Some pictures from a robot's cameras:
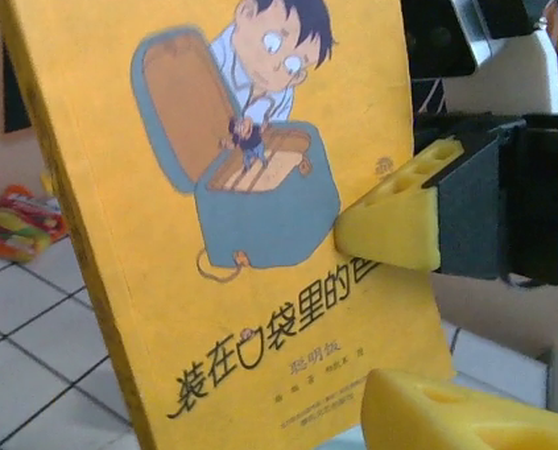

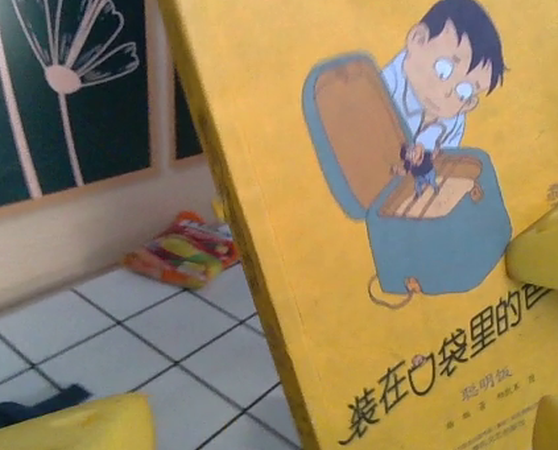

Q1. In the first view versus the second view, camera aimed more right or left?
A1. Right.

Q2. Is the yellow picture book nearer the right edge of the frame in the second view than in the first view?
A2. Yes.

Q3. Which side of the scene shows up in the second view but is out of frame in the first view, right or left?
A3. Left.

